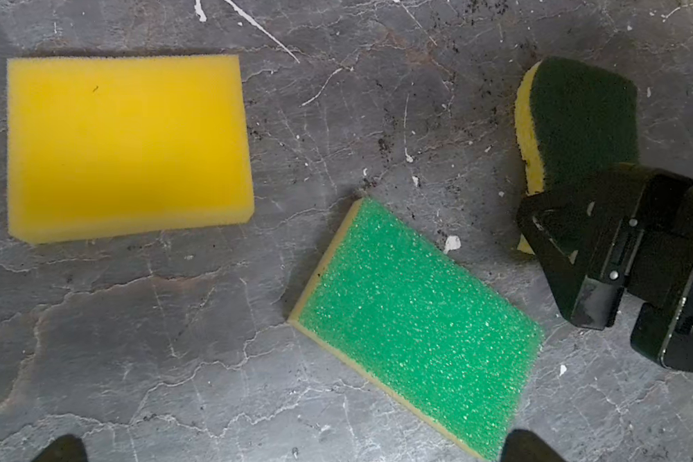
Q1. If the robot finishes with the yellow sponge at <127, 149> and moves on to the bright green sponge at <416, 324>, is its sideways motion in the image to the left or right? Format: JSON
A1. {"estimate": "right"}

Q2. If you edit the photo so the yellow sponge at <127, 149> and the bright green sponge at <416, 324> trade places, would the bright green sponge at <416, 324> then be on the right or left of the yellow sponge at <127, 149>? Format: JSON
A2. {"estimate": "left"}

